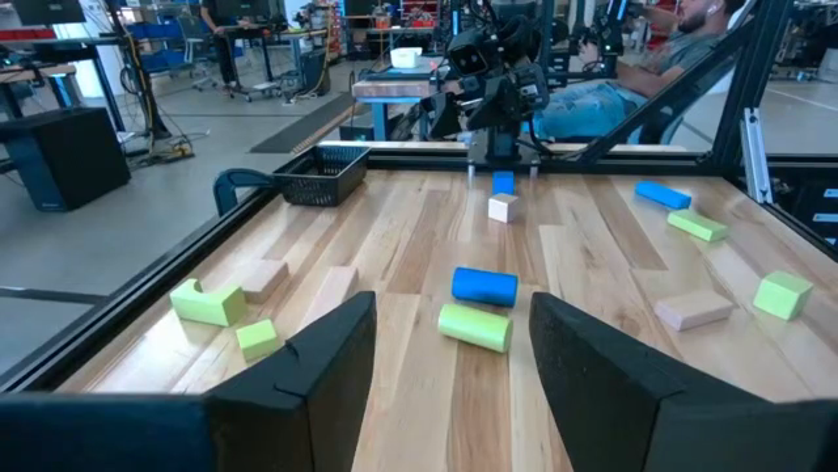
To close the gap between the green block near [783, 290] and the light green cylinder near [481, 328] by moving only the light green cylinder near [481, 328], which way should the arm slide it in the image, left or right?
Right.
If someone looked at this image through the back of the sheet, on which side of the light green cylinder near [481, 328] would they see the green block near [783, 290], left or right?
Left.
